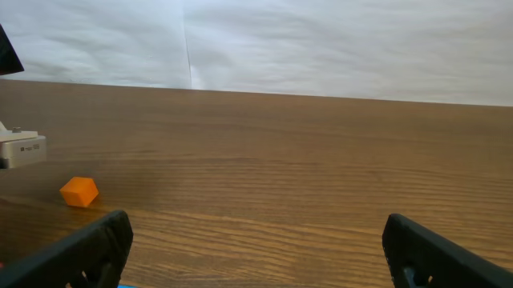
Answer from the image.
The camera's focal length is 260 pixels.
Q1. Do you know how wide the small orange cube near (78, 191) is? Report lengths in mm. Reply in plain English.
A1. The estimated width of the small orange cube near (78, 191) is 43 millimeters.

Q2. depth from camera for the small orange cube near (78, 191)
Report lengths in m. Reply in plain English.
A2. The range from the camera to the small orange cube near (78, 191) is 0.321 meters.

